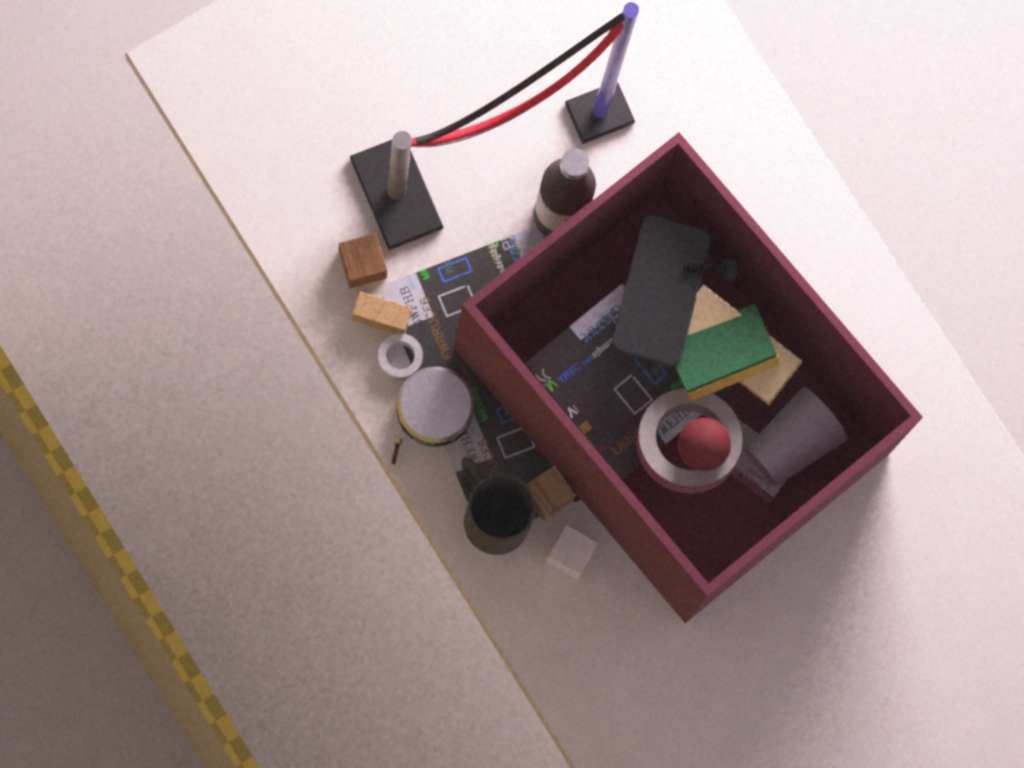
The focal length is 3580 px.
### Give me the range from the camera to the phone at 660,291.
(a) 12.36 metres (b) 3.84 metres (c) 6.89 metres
(b) 3.84 metres

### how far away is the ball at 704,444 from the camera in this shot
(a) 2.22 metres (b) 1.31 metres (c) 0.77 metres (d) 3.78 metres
(d) 3.78 metres

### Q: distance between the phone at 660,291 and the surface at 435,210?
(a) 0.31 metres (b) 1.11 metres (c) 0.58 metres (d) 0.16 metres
(a) 0.31 metres

